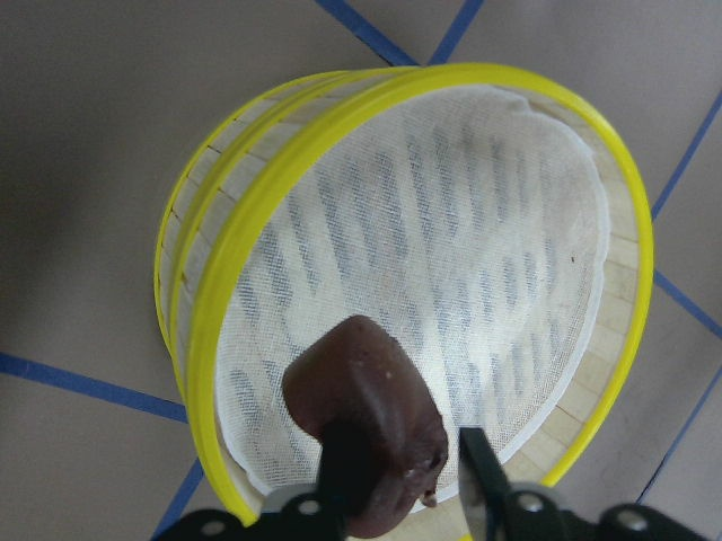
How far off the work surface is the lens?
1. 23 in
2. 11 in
2. 11 in
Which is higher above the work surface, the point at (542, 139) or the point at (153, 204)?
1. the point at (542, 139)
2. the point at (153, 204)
1. the point at (542, 139)
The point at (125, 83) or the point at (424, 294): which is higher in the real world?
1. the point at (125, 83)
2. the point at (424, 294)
2. the point at (424, 294)
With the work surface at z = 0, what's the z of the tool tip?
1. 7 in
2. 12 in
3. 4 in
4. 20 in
1. 7 in
